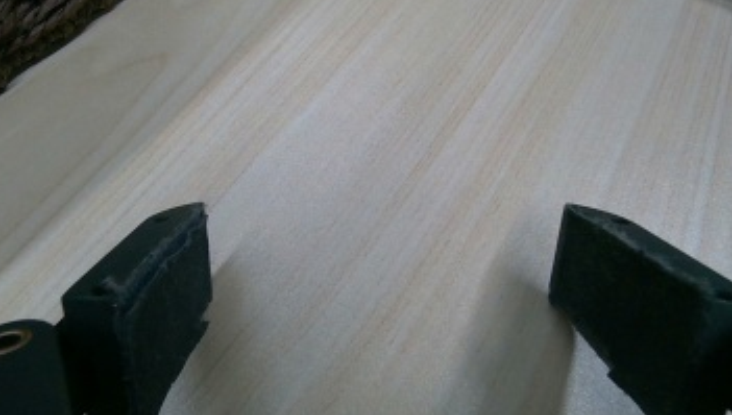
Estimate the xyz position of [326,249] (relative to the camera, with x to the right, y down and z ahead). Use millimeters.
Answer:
(-10, 10, 108)

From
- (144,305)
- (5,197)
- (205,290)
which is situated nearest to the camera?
(144,305)

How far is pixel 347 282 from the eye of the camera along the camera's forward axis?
0.344ft

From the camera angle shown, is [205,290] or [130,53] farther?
[130,53]

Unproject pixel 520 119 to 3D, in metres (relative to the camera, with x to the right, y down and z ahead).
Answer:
(0.043, -0.025, 0.130)

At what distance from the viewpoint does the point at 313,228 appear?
0.111 metres

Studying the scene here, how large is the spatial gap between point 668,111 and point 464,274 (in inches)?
3.19

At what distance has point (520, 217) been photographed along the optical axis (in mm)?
115

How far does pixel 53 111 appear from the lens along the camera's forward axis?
12.2 centimetres

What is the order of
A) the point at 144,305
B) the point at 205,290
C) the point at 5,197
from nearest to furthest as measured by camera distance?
1. the point at 144,305
2. the point at 205,290
3. the point at 5,197

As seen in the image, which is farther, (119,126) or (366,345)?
(119,126)

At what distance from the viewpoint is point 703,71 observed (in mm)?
141

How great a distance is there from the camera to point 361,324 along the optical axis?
0.101 metres

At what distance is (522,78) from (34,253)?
0.139 metres

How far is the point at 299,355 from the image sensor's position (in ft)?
0.318

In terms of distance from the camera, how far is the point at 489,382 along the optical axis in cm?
9.7

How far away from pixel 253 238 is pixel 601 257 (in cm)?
7.4

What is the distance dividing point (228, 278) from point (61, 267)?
40 mm

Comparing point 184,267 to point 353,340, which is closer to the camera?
point 184,267

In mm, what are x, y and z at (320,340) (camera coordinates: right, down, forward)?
(-10, 29, 99)

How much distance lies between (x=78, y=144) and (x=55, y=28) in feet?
0.131

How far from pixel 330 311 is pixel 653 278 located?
0.202 ft

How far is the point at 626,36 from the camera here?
0.147 metres
